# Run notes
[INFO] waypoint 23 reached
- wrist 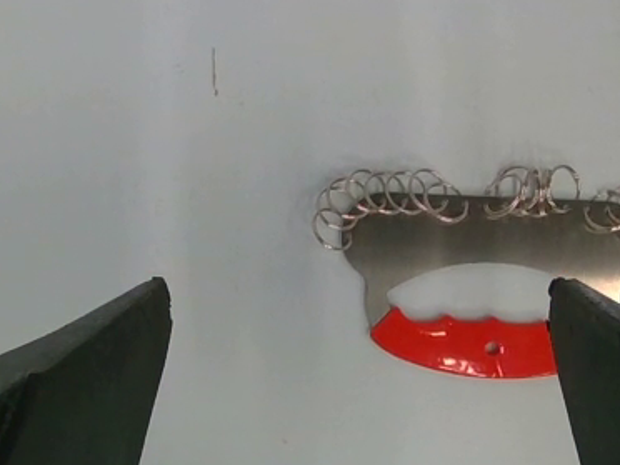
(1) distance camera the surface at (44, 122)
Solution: 13.8 in or so.
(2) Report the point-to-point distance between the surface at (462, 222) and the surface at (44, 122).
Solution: roughly 8.7 in
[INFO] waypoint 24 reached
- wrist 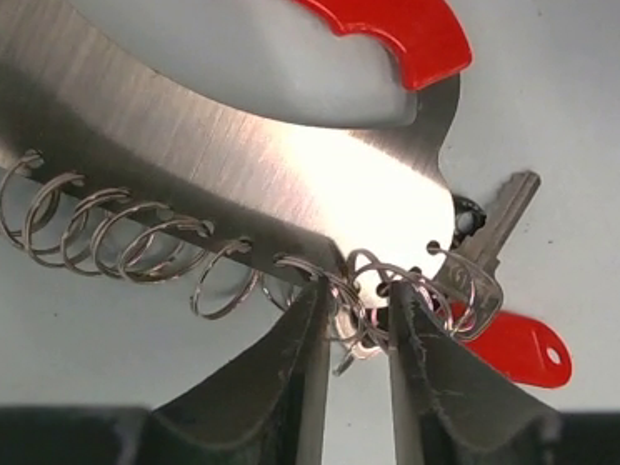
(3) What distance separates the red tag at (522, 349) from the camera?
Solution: 7.5 in from the camera.
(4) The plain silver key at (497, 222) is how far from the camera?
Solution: The plain silver key at (497, 222) sits about 7.3 in away.
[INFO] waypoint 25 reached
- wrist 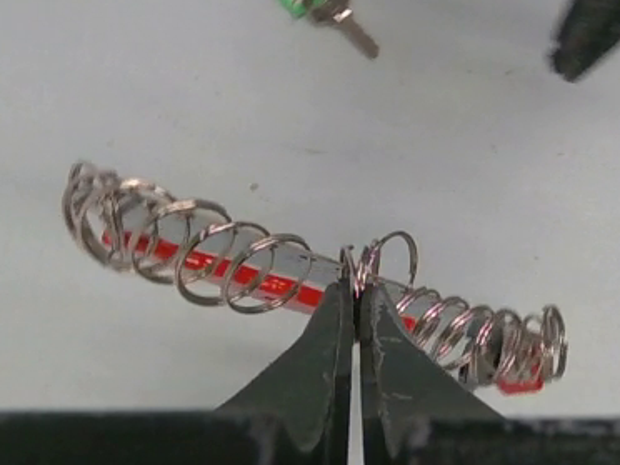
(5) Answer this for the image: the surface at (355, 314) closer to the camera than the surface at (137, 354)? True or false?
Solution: True.
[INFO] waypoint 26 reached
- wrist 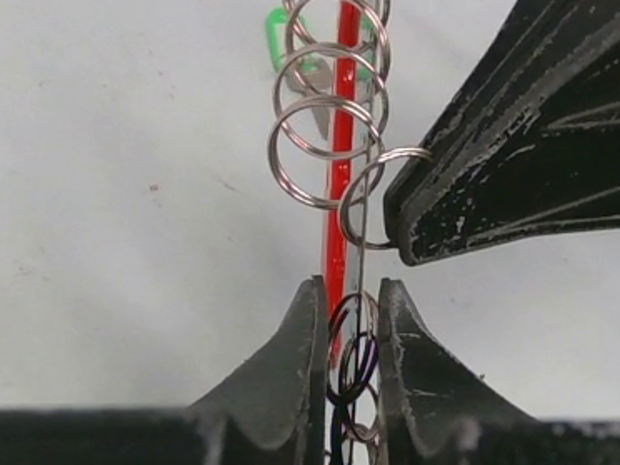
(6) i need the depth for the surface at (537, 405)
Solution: 11.6 in or so.
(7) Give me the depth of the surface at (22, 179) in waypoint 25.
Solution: Roughly 14.8 in.
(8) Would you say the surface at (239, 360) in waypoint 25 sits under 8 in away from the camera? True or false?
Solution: False.
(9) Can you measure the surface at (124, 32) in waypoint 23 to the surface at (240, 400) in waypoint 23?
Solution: Around 7.9 in.
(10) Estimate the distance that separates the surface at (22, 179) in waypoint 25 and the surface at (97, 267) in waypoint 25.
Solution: Looks like 2.7 in.
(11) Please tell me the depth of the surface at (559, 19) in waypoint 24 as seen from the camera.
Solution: 6.9 in.
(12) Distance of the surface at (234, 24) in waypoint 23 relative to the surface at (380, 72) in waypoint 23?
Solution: Straight line: 3.2 in.
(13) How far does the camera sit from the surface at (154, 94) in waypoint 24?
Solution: 6.1 in from the camera.
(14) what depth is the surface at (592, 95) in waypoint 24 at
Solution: Roughly 7.3 in.
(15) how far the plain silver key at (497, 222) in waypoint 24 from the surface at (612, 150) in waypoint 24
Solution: I'd say 1.7 in.
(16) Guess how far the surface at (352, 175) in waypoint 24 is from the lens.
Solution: About 6.6 in.
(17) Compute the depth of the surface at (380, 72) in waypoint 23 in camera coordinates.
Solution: Somewhere near 13.0 in.
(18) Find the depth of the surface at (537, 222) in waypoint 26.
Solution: Approximately 5.2 in.
